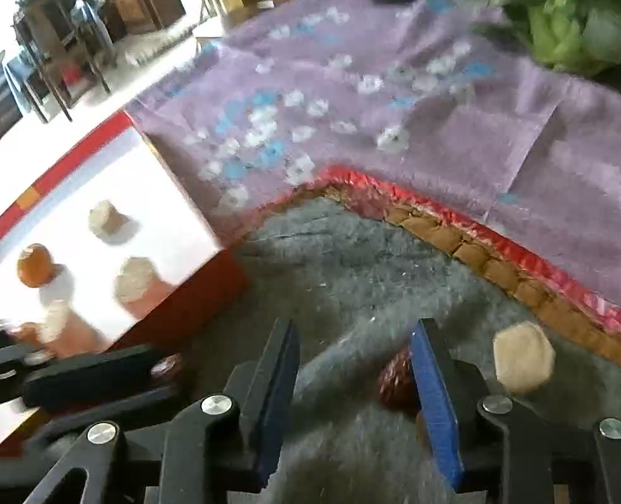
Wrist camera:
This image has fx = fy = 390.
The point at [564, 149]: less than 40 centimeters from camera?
yes
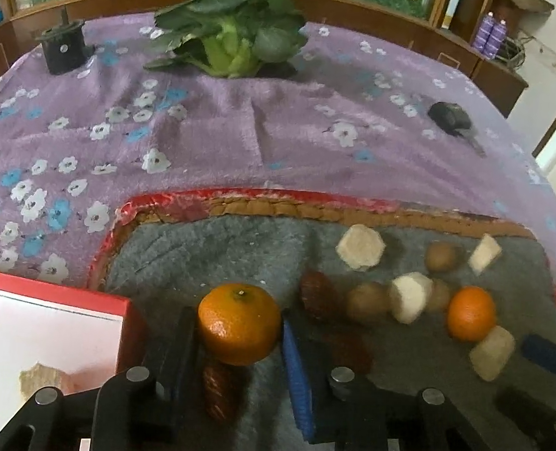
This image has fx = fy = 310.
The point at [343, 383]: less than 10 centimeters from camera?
yes
